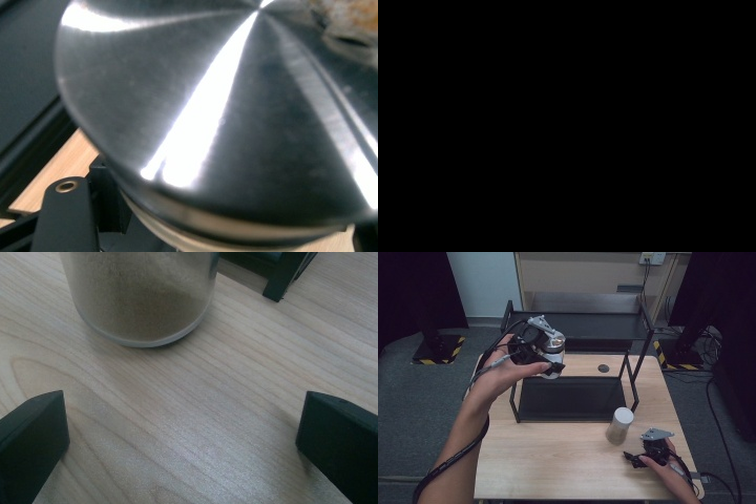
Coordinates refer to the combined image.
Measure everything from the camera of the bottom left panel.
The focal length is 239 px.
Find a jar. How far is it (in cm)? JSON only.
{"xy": [140, 297], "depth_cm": 6.4}
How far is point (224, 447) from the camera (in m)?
0.075
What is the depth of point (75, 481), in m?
0.070
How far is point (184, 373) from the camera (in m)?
0.087
